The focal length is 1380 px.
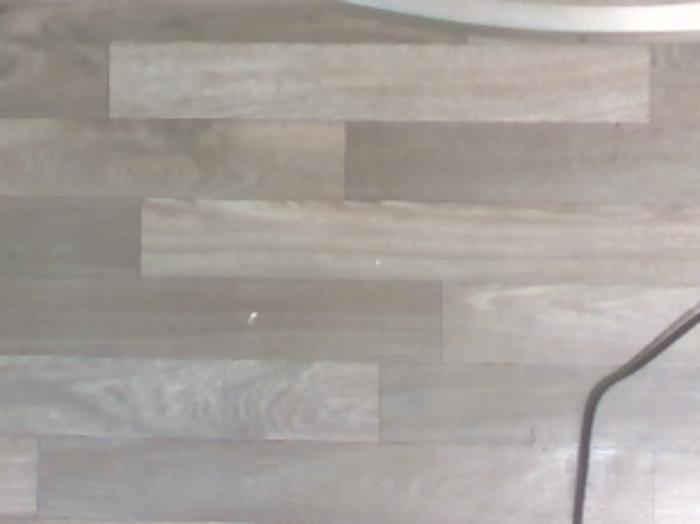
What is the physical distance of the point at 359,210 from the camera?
1.145 m

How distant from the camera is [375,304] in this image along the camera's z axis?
114.1cm

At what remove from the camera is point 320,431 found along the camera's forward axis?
44.55 inches

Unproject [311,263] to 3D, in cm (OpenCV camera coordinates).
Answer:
(-3.2, 0.1, 114.0)

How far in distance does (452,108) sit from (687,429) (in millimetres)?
321

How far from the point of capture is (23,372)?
1120 mm

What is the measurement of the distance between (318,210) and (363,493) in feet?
0.767

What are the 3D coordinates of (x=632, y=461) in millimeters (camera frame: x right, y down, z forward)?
(226, 161, 1145)

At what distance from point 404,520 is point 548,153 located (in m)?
0.322

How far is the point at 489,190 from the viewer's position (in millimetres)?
1152

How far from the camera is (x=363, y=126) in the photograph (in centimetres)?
114.9

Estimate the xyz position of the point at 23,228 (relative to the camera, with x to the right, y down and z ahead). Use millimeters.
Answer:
(-270, -27, 1127)

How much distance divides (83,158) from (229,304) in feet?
0.565

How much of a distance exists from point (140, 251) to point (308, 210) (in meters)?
0.144

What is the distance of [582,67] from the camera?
1162mm

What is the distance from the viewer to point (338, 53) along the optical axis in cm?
115.2

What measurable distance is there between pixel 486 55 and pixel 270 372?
1.041 feet

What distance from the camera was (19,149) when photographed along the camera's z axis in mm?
1131
